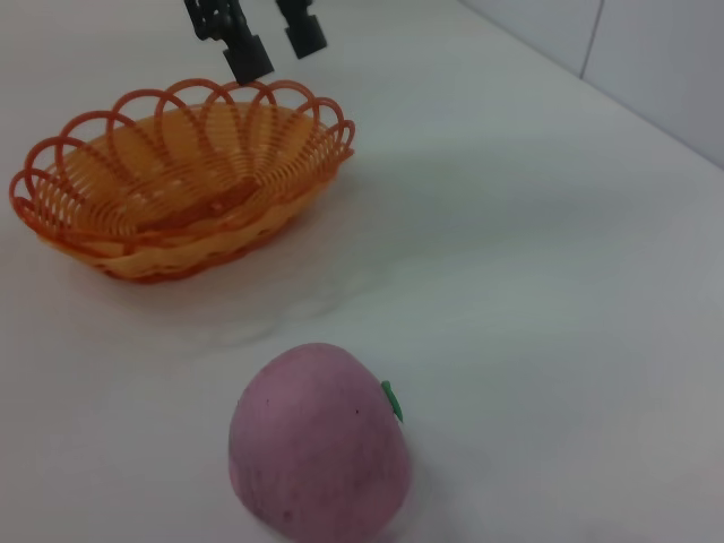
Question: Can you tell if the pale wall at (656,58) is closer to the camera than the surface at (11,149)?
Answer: Nope.

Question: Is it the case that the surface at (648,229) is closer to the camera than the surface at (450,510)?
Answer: Nope.

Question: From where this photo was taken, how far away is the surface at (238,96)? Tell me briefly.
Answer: Seen from the camera, the surface at (238,96) lies at a depth of 18.9 inches.

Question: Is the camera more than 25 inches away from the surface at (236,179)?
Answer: Nope.

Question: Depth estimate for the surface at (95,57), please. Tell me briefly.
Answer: The surface at (95,57) appears at a camera distance of 20.4 inches.

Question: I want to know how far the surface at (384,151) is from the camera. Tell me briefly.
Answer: The surface at (384,151) has a depth from the camera of 17.2 inches.

